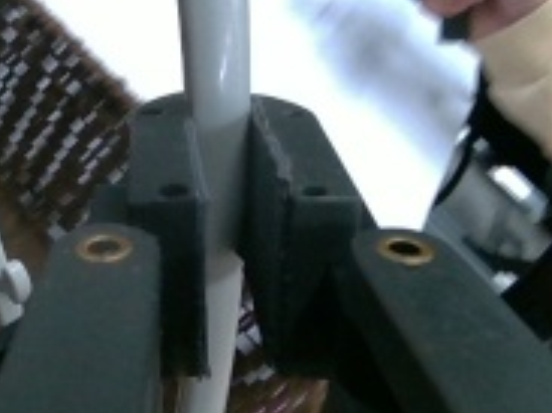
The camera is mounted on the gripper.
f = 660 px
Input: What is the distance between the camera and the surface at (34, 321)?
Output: The camera is 6.4 centimetres from the surface at (34, 321).
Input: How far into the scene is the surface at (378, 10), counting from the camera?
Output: The camera is 68.1 centimetres from the surface at (378, 10).
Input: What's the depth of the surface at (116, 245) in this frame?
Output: About 7.8 centimetres from the camera.
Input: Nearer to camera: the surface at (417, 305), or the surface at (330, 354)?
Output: The surface at (417, 305) is closer.
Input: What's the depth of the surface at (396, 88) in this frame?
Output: Around 62.1 centimetres.
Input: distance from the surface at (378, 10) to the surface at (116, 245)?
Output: Close to 64.7 centimetres.
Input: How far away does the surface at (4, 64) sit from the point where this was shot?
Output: Its depth is about 27.5 centimetres.
